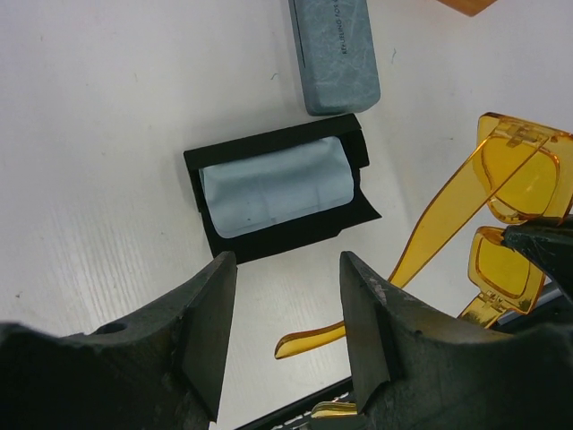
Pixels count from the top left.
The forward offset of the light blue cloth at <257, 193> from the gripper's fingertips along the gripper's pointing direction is 13.4cm.
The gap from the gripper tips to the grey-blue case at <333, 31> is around 24.9cm.
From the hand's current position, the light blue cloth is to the left.
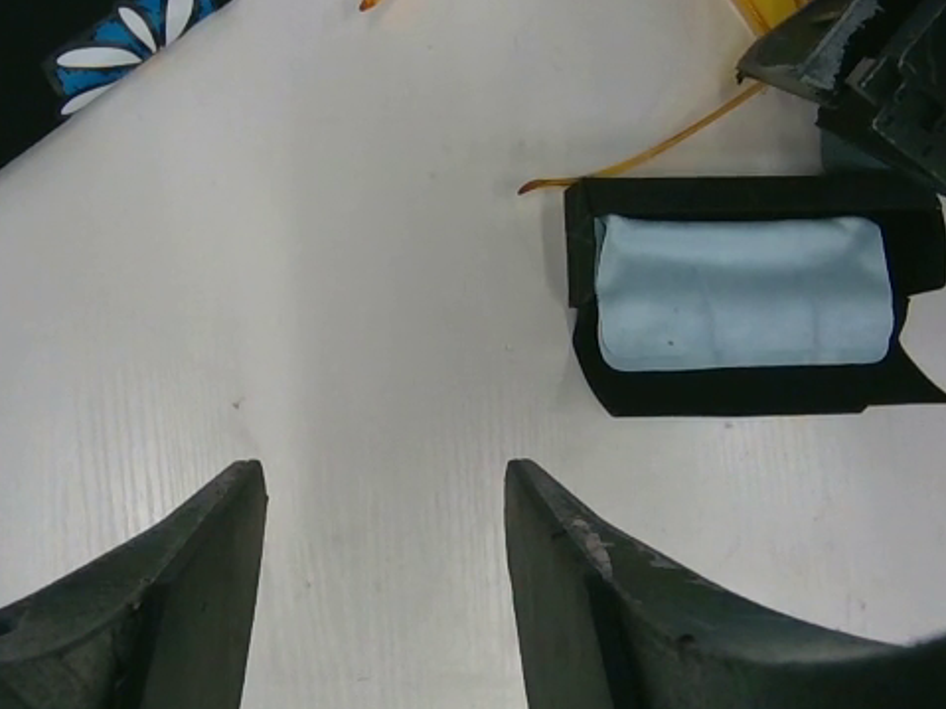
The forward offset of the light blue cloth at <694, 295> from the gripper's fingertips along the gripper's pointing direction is 16.1cm.
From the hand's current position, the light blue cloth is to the right.
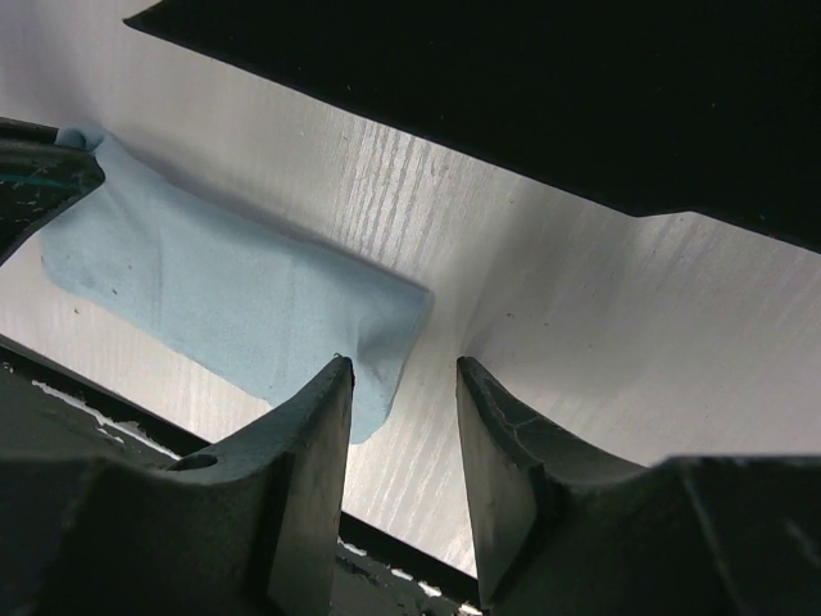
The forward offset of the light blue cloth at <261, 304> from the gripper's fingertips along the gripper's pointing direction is 2.5cm.
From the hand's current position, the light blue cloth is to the left.
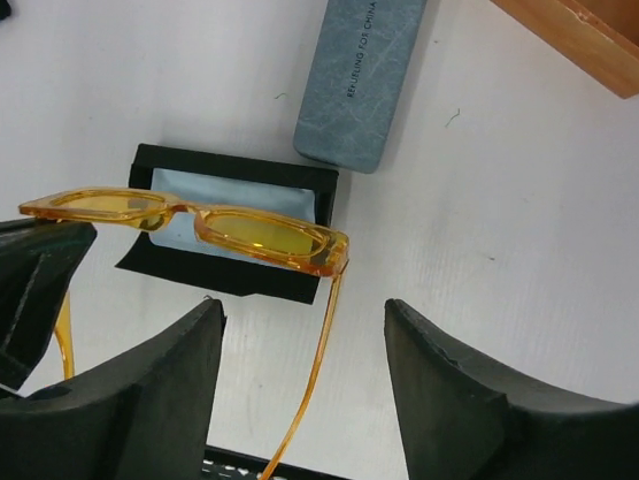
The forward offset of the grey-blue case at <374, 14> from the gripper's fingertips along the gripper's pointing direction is 24.5cm.
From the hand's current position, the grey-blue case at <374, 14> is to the right.
